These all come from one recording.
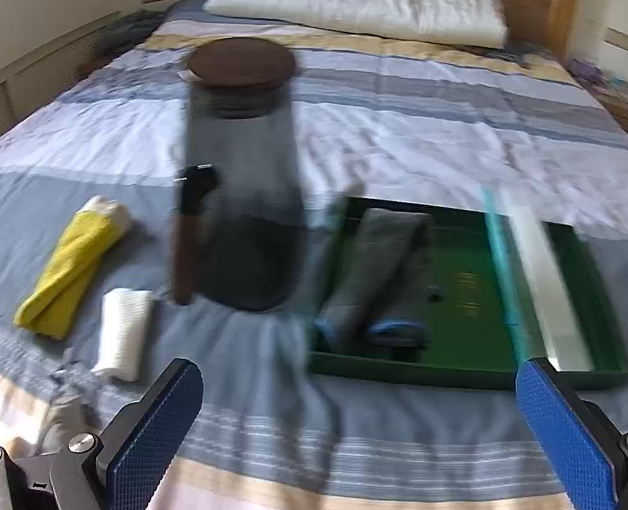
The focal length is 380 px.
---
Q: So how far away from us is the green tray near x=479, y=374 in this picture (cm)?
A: Around 30.4 cm.
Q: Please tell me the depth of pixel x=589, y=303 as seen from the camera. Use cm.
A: Close to 38.0 cm.
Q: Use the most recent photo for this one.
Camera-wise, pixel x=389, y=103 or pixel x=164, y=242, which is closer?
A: Should be pixel x=164, y=242.
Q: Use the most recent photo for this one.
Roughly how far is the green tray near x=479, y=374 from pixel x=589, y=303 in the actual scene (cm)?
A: I get 20.4 cm.
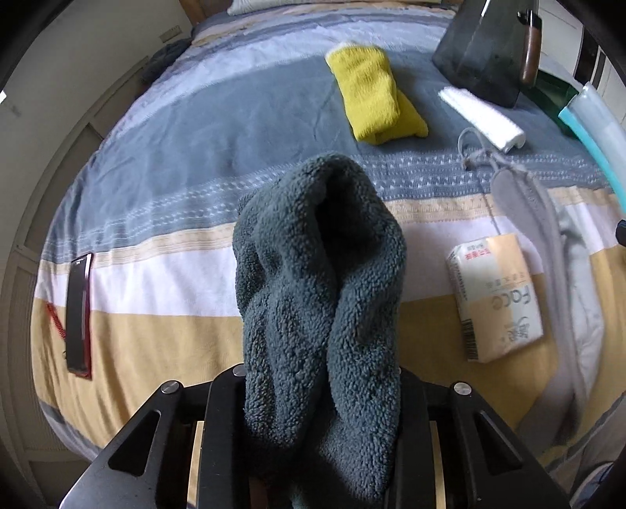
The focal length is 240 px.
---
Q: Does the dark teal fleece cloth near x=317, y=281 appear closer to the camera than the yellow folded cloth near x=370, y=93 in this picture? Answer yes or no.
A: yes
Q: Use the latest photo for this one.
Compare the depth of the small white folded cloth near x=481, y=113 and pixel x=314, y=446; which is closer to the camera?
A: It's pixel x=314, y=446.
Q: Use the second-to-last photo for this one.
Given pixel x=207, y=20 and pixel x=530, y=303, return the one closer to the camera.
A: Pixel x=530, y=303 is closer.
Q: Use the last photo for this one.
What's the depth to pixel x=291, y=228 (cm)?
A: 6.4 cm from the camera.
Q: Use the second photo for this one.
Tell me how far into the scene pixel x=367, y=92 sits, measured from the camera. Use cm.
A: It's roughly 17.8 cm from the lens.
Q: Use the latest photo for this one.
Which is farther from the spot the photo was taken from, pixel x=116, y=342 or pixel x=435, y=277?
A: It would be pixel x=116, y=342.
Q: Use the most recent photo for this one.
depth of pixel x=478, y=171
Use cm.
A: The depth is 17.0 cm.
